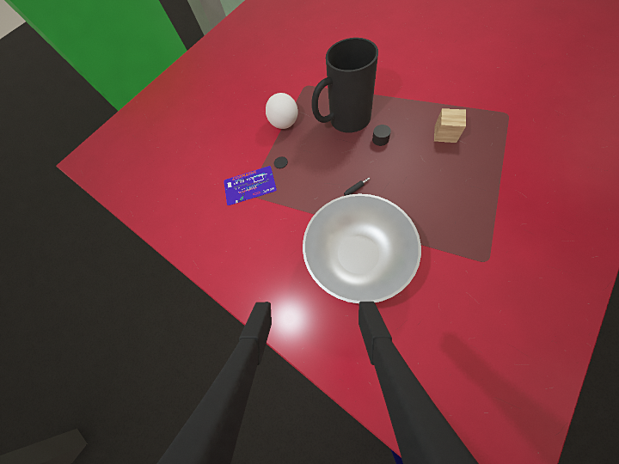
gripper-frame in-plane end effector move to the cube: right: 20 centimetres and up: 15 centimetres
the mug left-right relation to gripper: right
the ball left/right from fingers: left: 5 centimetres
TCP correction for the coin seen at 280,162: left: 6 centimetres and up: 10 centimetres
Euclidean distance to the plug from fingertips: 27 centimetres
